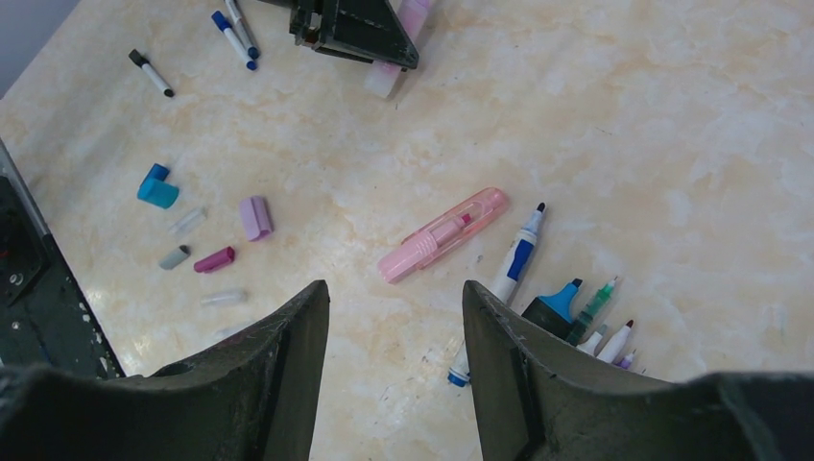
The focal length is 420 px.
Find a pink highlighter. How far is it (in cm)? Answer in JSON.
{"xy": [442, 235], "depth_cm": 31.0}
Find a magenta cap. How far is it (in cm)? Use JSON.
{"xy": [216, 261], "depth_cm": 38.1}
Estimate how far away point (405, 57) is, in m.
0.338
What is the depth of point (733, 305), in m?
0.246
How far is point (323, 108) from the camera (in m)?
0.397
